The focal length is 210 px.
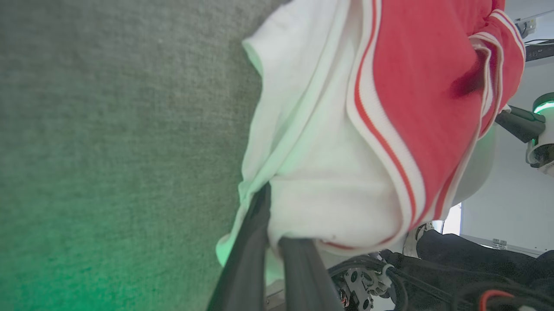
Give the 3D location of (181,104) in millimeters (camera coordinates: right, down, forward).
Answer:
(-28, -13, 64)

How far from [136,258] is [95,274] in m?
0.012

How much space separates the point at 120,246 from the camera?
0.068 m

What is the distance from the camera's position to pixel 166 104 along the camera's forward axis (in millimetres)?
61

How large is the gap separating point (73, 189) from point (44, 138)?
15 millimetres

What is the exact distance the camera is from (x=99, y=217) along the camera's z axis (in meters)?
0.061

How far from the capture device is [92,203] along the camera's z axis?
0.194ft

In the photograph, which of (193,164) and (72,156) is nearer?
(72,156)

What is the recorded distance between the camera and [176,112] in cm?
6.4

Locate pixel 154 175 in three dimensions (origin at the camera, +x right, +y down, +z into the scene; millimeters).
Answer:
(-38, 8, 68)

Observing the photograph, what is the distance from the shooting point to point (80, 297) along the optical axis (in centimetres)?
6.4

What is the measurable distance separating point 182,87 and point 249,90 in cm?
2.3

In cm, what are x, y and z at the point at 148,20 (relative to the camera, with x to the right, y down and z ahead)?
(-3.3, -3.4, 5.4)

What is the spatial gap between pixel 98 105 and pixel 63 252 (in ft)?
0.144

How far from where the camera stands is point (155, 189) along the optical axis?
6.9 cm

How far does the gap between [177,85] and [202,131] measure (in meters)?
0.017

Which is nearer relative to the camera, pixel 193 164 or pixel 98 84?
pixel 98 84

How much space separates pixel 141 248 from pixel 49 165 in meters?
0.038

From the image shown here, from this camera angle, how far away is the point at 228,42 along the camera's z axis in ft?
0.219

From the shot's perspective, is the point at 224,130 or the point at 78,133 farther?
the point at 224,130

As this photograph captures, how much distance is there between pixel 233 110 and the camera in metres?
0.077
